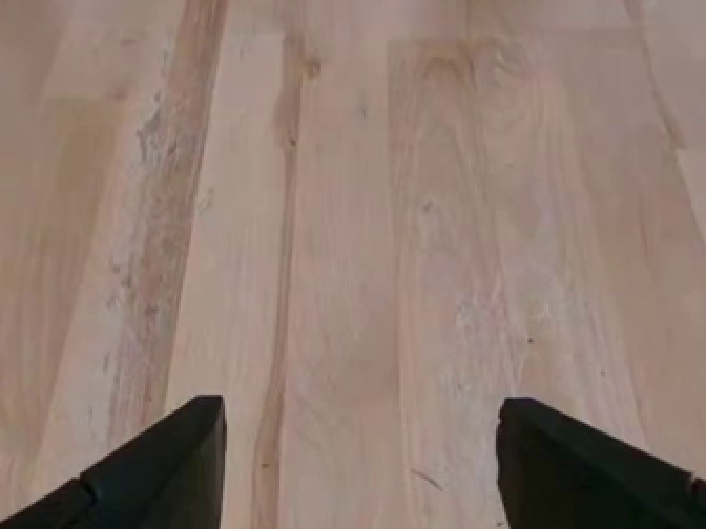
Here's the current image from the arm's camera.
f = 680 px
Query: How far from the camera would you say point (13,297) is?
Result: The depth is 29.0 centimeters.
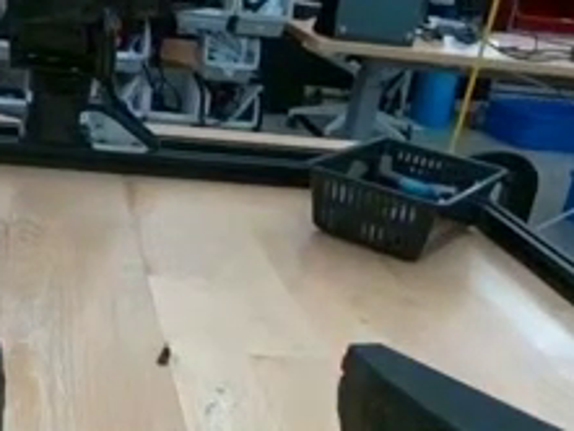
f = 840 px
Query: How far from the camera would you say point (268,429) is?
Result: The depth is 37.6 centimeters.
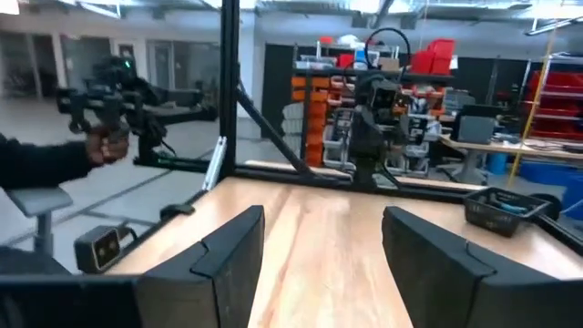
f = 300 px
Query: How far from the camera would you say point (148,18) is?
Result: The depth is 396.5 centimeters.
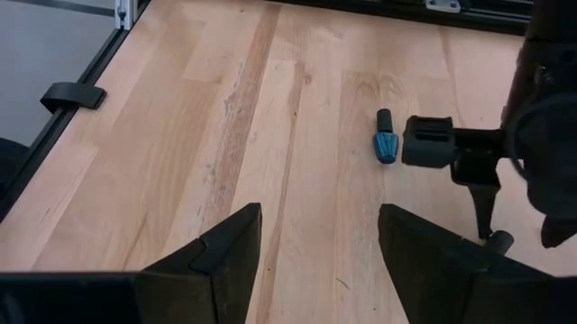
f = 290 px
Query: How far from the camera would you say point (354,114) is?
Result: The depth is 33.1 centimeters.
